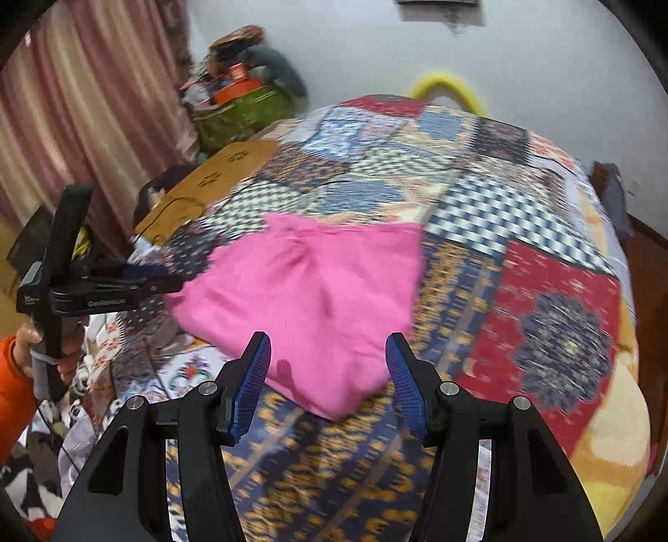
Work out how far point <148, 260> is from the camera's viewpoint. Round it. Tell me briefly.
The estimated depth of point <148, 260> from the camera is 52 centimetres.

Which would the camera see as farther away: point <416, 218> or point <484, 305>? Tell me briefly.
Depth comparison of point <416, 218> and point <484, 305>: the farther is point <416, 218>.

What distance separates point <342, 315> from the camera? Round it. Tell me briefly.
Point <342, 315> has a depth from the camera of 21 centimetres.

point <505, 163> further than 24 centimetres from cam
Yep.

